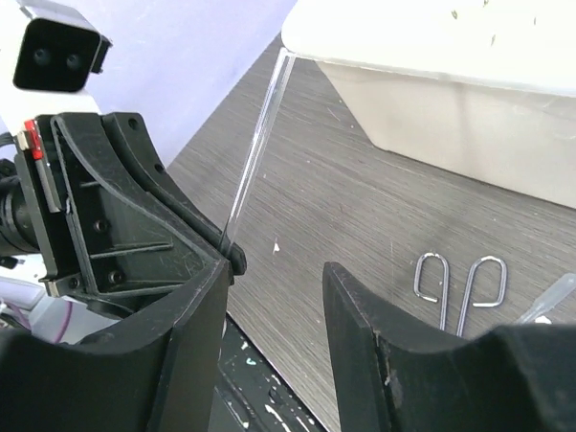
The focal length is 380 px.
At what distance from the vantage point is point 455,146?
34.1 centimetres

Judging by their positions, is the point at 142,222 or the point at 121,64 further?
the point at 121,64

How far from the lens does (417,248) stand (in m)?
0.38

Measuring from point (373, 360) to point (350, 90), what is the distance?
0.34 metres

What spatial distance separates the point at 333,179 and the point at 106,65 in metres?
0.42

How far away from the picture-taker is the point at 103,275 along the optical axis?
0.20m

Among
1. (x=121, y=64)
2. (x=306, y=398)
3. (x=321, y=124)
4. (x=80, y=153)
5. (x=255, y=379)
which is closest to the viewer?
(x=80, y=153)

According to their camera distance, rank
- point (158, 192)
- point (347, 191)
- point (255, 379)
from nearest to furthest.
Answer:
point (158, 192) < point (255, 379) < point (347, 191)

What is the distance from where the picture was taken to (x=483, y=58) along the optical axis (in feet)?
0.74

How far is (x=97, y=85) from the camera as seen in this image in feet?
1.98

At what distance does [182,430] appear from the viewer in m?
0.08

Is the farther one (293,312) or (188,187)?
(188,187)

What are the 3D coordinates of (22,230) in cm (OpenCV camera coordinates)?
(-16.2, 0.9, 22.4)

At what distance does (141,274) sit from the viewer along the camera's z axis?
20.6 cm

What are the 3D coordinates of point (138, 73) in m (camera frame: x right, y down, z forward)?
(-0.254, -0.241, 0.633)

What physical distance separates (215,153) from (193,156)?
53mm

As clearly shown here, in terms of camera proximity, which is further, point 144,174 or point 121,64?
point 121,64

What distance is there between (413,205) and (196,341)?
1.151 feet

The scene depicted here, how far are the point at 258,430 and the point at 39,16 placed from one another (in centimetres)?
37.6

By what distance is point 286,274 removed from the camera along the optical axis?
17.48 inches

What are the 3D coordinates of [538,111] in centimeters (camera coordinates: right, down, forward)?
(15.8, -6.6, 23.9)

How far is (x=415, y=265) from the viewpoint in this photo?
372 millimetres

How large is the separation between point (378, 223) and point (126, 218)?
0.28 metres
